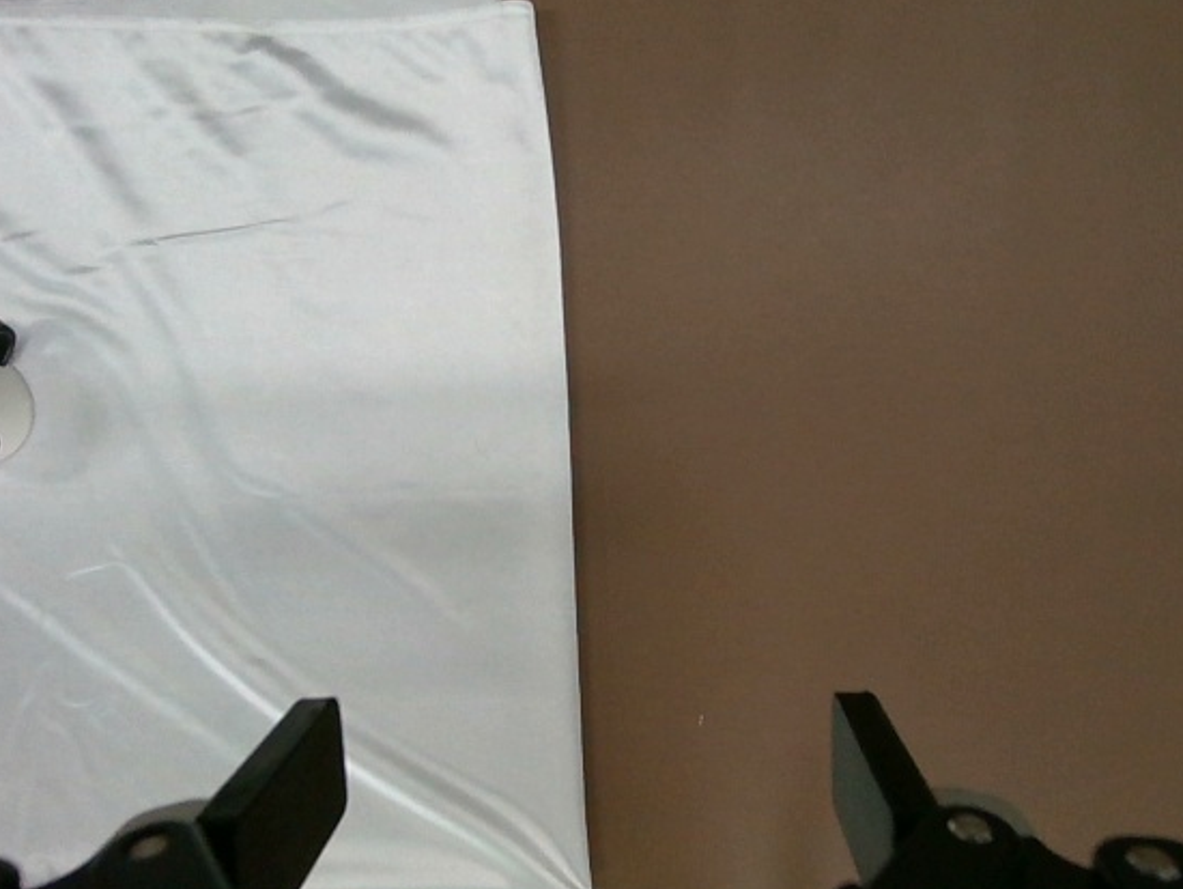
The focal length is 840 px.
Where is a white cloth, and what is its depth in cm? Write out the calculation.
Pixel: (257, 205)
Edge pixels: (37, 420), (566, 420)
Apparent size = 566 - 37 = 529 px
Actual size: about 39.6 cm
Depth = focal length * actual size / apparent size = 840 * 39.6 / 529 = 62.9 cm
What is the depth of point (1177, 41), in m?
0.564
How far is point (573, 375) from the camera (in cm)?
60.7
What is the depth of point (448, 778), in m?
0.651
